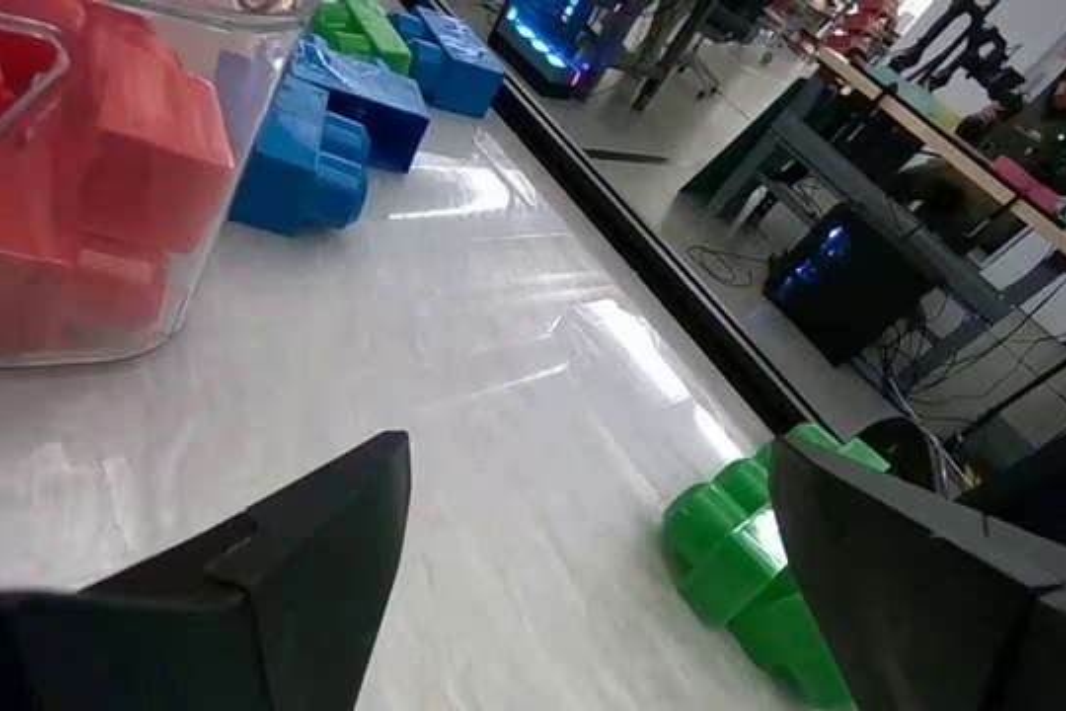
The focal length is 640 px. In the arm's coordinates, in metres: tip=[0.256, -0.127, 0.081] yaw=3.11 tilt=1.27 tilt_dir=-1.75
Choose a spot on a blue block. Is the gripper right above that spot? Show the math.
Blue block: pixel (374, 97)
Spot straight below the gripper: (417, 670)
Offset right in the picture ≈ -0.070 m
Offset up in the picture ≈ 0.219 m
Picture right, in the arm's axes = (cos(yaw), sin(yaw)) = (cos(3.11), sin(3.11)) = (-1.000, 0.032)
Picture up, in the arm's axes = (-sin(yaw), cos(yaw)) = (-0.032, -1.000)
Move = offset right × picture right + offset up × picture up = -0.070 × (-1.000, 0.032) + 0.219 × (-0.032, -1.000) = (0.063, -0.221) m
Target = tip + move = (0.256, -0.127) + (0.063, -0.221) = (0.319, -0.348) m
Length of the move = √(0.063² + (-0.221)²) = 0.230 m
Lined up (within 0.02 m)? 0.230 ≥ 0.02, so no
